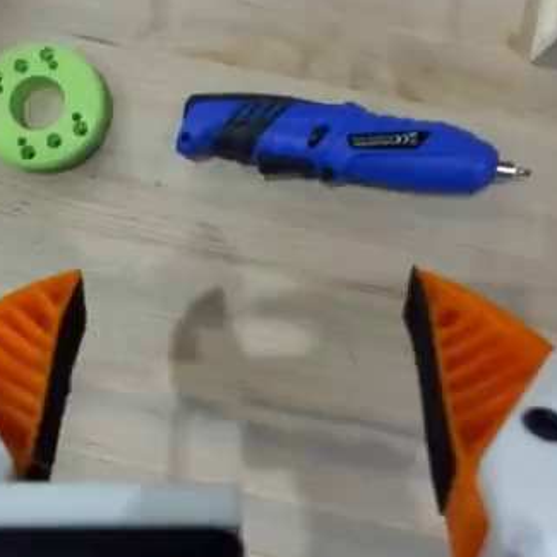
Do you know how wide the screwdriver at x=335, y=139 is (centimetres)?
5 centimetres.
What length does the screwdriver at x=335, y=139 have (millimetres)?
206 millimetres.
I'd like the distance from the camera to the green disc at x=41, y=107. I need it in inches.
17 inches.
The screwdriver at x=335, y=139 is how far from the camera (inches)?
15 inches.
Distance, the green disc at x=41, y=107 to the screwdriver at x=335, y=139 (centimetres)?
20 centimetres.
